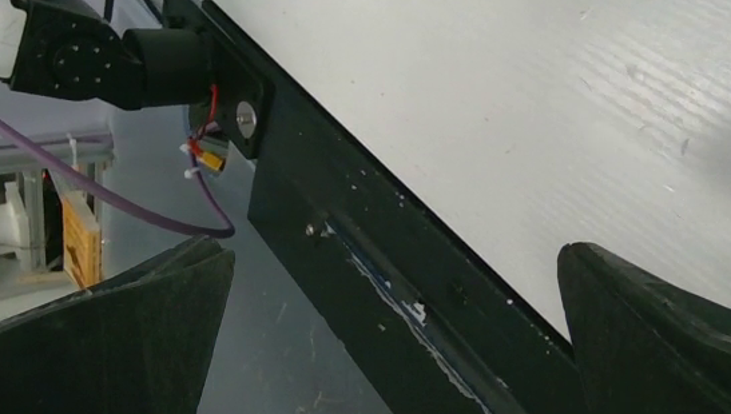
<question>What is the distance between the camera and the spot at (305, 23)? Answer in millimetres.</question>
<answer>The camera is 378 millimetres from the spot at (305, 23).</answer>
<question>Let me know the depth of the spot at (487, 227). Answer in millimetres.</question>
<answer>Depth: 283 millimetres.</answer>
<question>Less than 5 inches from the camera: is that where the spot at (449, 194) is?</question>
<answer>no</answer>
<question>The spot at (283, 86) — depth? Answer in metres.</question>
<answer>Roughly 0.41 metres from the viewpoint.</answer>
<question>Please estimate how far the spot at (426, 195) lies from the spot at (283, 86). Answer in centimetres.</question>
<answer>Just about 16 centimetres.</answer>
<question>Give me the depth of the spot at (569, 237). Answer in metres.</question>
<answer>The spot at (569, 237) sits about 0.25 metres away.</answer>
